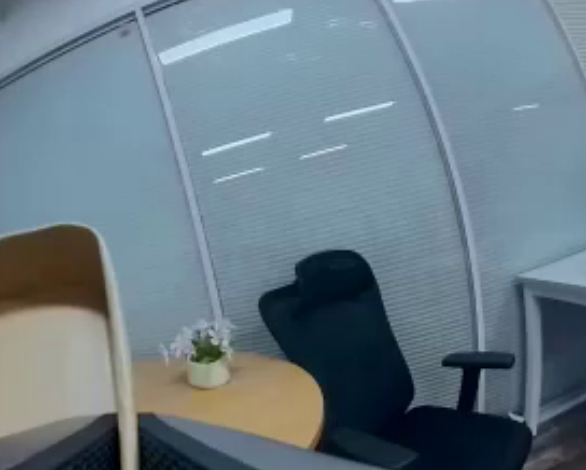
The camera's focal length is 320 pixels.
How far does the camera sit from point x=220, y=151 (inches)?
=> 51.2 in
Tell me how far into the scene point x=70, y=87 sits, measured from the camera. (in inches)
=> 46.9 in
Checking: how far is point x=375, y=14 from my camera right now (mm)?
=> 1417 mm
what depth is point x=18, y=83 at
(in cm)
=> 113.7 cm
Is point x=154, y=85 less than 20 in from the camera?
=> no
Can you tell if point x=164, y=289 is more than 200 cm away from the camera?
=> no
